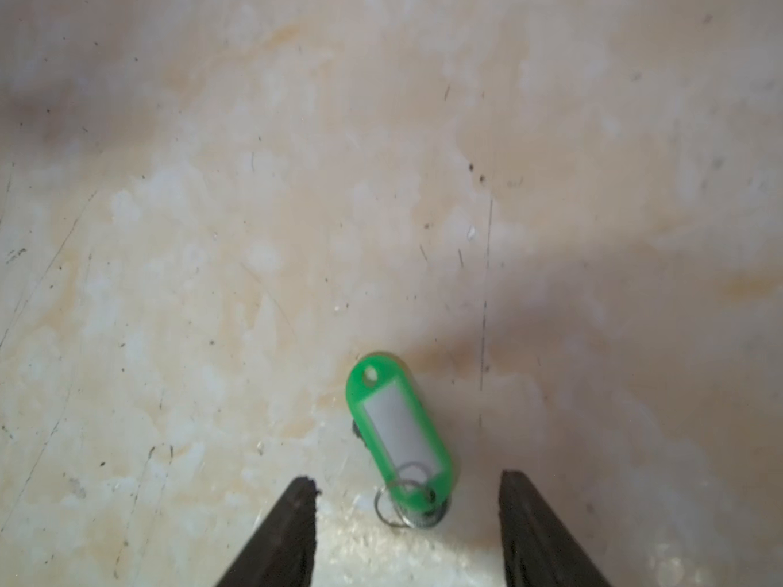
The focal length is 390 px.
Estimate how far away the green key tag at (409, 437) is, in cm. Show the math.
True span ≈ 2.5 cm
Edges: (368, 449), (436, 430)
Apparent span = √((436 - 368)² + (449 - 430)²) = 71 px
Depth = focal length · true span / apparent span = 390 · 2.5 / 71 = 13.7 cm
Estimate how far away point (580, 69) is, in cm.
13.0
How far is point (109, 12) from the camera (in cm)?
20.5
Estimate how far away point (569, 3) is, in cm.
13.3
